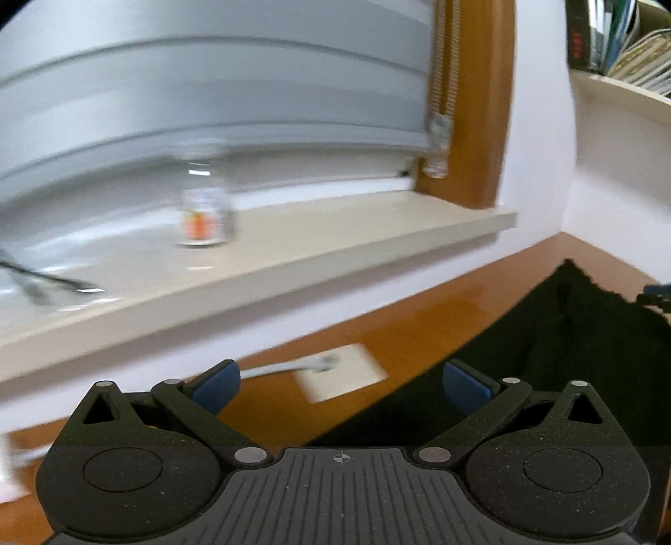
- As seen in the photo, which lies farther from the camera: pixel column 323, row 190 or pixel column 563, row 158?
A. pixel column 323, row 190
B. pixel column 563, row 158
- B
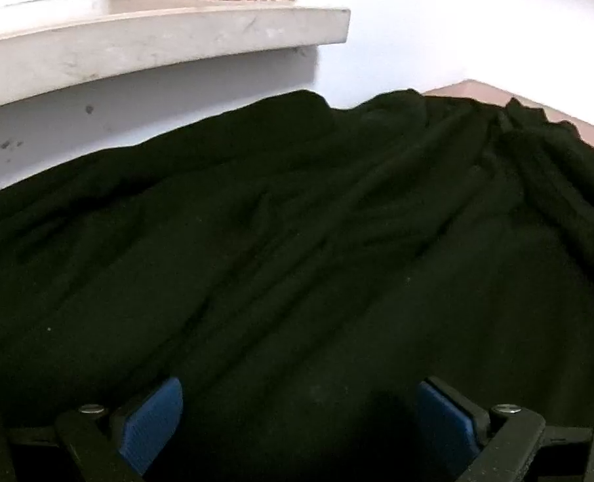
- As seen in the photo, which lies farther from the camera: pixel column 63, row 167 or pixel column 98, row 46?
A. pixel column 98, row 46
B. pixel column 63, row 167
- B
